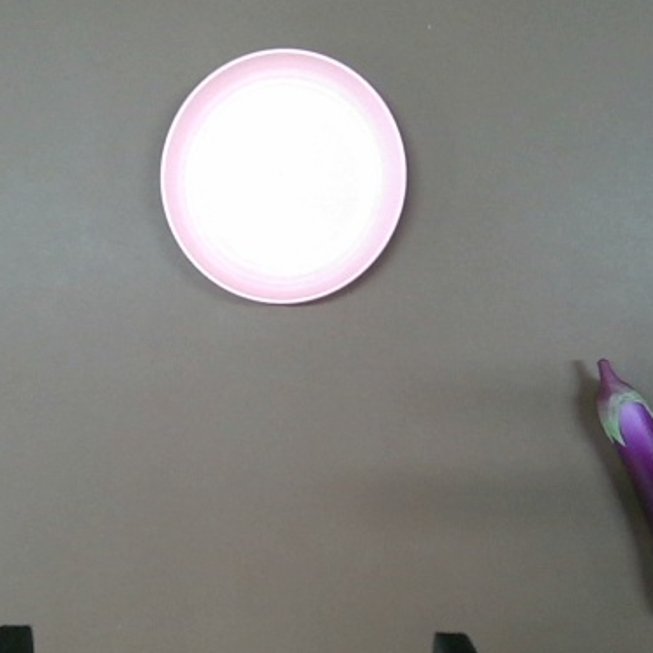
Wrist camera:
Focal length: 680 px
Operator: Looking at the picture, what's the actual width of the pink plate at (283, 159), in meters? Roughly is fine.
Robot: 0.20 m
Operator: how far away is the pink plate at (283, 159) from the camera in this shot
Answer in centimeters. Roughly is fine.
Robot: 56 cm
